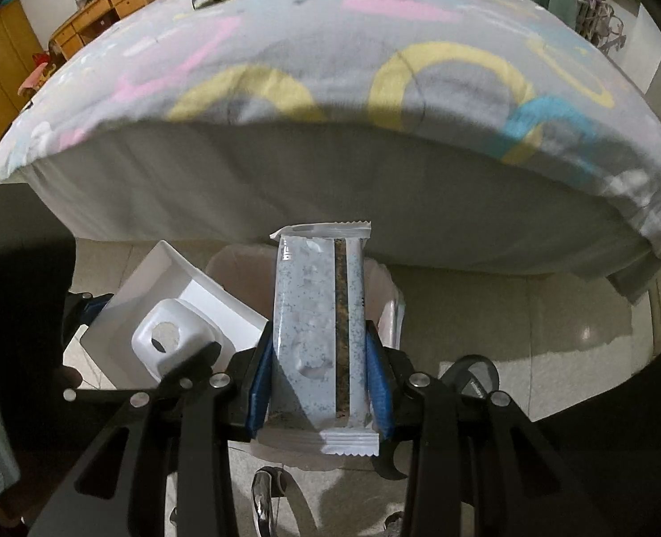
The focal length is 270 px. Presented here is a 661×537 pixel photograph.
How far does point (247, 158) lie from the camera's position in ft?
0.601

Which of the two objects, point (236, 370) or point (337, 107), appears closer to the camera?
point (236, 370)

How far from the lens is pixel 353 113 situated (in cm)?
12.2

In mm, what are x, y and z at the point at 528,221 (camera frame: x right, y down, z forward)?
(189, -43, 209)

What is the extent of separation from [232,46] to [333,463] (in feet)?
1.187

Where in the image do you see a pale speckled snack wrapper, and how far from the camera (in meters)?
(316,328), 0.105 meters

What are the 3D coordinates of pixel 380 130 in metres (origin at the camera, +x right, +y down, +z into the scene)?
(0.030, -0.080, 0.144)

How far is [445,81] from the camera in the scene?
109 mm

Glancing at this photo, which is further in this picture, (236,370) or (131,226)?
(131,226)

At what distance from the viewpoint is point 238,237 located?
1.057 ft

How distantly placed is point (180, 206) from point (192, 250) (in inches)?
13.45

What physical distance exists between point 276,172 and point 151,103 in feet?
0.354

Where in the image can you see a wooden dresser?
[98, 3]

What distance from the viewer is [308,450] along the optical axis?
0.087 metres

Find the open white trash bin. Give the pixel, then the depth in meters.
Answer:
(383, 288), 0.299 meters

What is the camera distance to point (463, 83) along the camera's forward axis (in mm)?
107

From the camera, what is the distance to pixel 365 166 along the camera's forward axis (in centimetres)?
18.0

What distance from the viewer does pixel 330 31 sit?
0.114m

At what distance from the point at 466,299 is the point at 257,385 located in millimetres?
515

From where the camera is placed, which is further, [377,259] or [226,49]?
[377,259]
